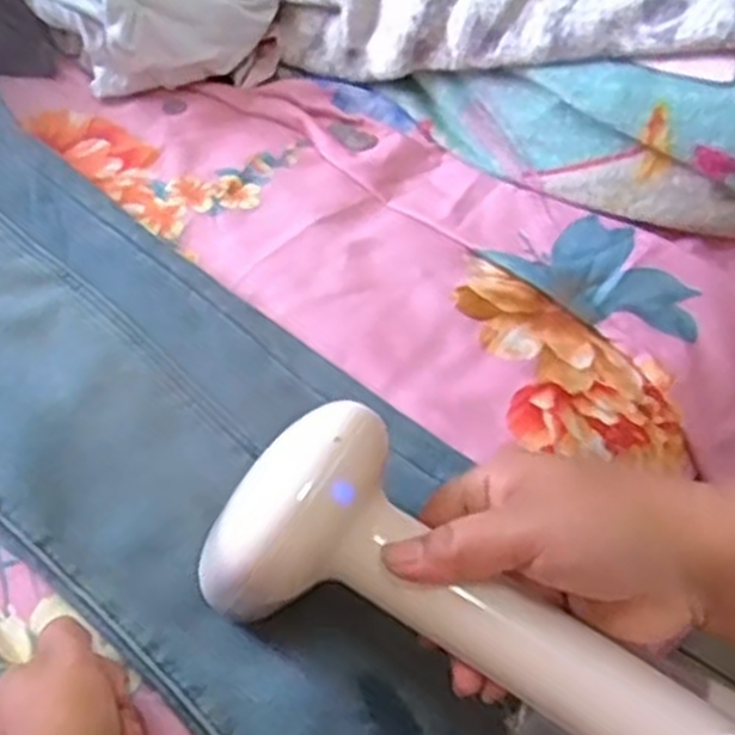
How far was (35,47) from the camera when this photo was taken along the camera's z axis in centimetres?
75.4

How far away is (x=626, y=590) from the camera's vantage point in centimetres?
36.8

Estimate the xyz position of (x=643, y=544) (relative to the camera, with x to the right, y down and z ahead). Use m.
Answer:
(0.100, 0.065, 0.362)

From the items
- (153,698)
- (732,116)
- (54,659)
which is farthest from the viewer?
(732,116)

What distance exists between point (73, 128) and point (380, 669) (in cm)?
45.8

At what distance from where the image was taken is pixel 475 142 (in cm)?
67.8

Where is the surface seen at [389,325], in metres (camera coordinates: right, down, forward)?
(0.012, -0.025, 0.578)

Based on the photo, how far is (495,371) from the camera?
566 millimetres

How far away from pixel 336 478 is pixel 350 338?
0.651 ft

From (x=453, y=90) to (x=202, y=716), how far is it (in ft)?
1.50

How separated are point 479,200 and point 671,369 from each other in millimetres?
165

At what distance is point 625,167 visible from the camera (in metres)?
0.62

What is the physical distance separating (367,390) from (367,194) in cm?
16.9

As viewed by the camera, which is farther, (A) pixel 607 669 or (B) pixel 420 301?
(B) pixel 420 301

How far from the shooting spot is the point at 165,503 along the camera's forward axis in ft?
1.61

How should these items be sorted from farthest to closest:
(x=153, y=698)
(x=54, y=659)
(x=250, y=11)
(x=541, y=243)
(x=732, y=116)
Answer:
(x=250, y=11) > (x=541, y=243) > (x=732, y=116) > (x=153, y=698) > (x=54, y=659)

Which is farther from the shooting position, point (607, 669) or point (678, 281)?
point (678, 281)

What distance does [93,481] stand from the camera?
49.5 cm

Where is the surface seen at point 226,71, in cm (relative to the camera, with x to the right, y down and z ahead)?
(-11.0, -23.1, 74.0)

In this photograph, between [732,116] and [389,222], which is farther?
[389,222]

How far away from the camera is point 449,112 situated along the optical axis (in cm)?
68.7

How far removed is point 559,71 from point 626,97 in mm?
49

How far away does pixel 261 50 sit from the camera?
759mm
